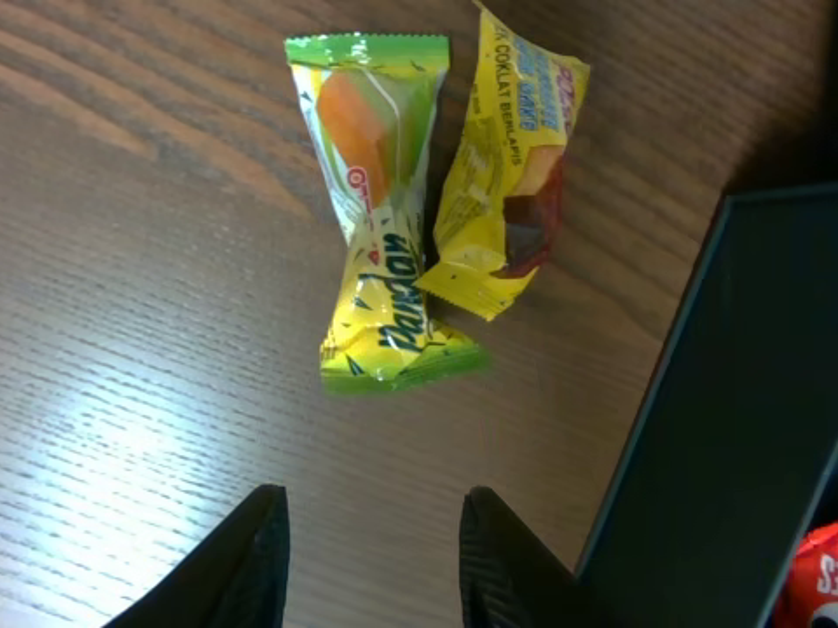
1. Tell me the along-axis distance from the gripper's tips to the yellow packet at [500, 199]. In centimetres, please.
Roughly 11.7 cm ahead of the tips.
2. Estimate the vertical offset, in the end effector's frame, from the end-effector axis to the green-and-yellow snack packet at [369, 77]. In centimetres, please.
Shift 6.0 cm up.
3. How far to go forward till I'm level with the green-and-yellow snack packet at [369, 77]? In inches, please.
Estimated 5.4 in.
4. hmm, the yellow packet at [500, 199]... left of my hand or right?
Right!
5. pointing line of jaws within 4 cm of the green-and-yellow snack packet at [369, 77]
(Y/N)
N
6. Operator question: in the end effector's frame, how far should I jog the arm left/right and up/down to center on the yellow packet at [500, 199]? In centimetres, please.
You'd move 4.4 cm right and 2.3 cm up.
